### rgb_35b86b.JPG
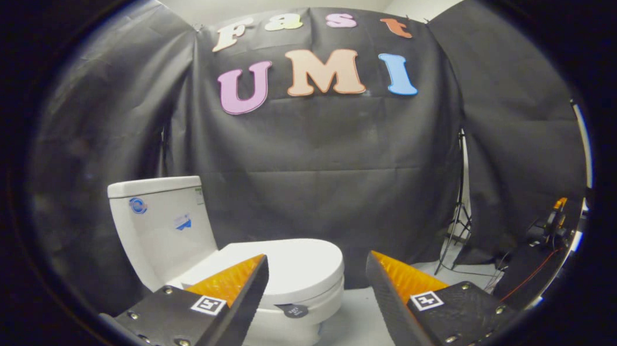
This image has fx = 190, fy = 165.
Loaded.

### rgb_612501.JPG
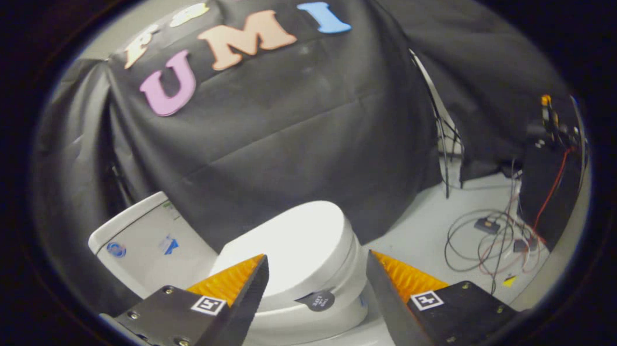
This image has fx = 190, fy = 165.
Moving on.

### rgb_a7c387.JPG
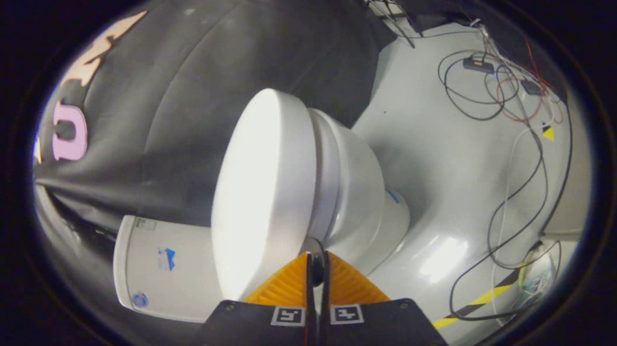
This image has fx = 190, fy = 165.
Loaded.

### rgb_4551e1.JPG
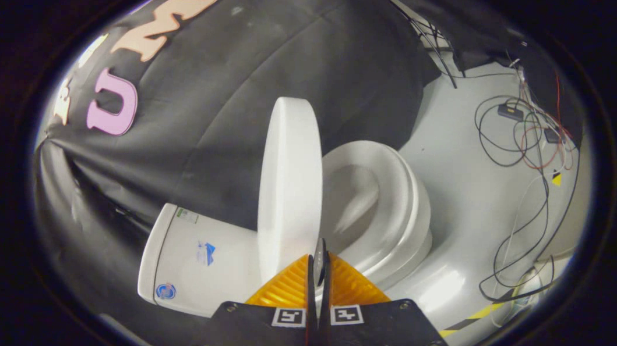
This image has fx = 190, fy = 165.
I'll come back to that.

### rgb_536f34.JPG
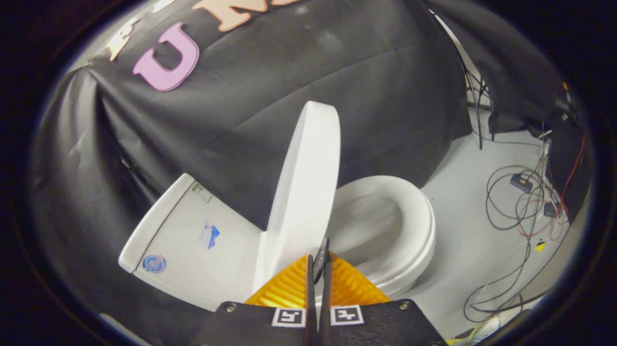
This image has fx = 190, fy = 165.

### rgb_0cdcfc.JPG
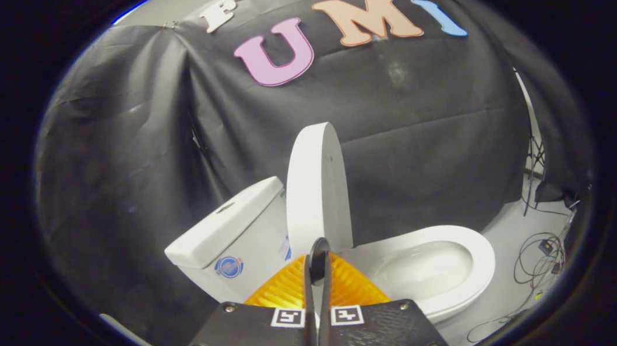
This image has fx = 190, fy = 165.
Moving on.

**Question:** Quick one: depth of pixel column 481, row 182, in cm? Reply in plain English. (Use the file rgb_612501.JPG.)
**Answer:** Around 81.6 cm.

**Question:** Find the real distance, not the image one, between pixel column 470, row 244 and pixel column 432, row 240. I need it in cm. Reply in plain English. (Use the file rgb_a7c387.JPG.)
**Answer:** ~11.6 cm

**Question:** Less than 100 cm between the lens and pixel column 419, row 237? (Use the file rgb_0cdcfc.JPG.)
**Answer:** yes

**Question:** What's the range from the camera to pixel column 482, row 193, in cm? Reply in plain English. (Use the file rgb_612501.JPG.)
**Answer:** The depth is 72.7 cm.

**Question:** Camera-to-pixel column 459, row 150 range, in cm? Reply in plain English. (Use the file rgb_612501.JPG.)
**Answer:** Around 100.0 cm.

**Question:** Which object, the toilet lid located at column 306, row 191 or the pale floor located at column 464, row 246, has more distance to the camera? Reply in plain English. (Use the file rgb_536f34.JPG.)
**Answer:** The pale floor is further away.

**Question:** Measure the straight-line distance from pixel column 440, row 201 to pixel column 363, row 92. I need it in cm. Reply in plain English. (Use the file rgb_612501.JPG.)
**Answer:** Roughly 79.8 cm in a straight line.

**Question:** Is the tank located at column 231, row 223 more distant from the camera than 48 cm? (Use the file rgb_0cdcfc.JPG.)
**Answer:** no

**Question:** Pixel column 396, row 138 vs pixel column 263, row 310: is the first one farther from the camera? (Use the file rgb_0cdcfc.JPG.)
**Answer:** yes

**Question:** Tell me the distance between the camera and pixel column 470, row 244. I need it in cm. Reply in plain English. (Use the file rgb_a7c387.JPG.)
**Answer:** I'd estimate 30.2 cm.

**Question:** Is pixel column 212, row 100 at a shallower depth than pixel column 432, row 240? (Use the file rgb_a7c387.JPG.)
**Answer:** no

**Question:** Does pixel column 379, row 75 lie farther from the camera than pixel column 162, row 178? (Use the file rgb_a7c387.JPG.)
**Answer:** yes

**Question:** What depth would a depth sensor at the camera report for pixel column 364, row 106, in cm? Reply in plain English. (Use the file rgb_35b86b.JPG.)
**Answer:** About 80.3 cm.

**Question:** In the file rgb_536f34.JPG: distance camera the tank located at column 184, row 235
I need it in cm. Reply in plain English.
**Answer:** Estimated at 33.3 cm.

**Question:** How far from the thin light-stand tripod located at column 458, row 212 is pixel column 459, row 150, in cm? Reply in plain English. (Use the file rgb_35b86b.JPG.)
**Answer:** Roughly 40.6 cm in a straight line.

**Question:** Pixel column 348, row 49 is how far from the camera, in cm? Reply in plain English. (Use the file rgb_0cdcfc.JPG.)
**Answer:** About 54.1 cm from the camera.

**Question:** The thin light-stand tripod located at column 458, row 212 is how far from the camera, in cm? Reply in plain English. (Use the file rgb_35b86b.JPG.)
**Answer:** About 82.7 cm from the camera.

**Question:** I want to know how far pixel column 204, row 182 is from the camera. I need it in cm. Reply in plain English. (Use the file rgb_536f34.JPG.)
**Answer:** Roughly 75.8 cm.

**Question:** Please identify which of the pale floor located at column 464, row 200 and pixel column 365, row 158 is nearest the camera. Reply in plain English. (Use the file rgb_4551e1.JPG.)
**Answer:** Pixel column 365, row 158 is the nearer one.

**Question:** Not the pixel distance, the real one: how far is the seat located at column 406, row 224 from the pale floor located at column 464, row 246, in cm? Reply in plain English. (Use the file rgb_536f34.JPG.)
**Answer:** roughly 46.6 cm

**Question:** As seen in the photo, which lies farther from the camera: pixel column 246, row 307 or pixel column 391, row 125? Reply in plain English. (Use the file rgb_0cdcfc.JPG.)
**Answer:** That's pixel column 391, row 125.

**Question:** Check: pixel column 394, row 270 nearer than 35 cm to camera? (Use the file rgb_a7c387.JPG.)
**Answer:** no

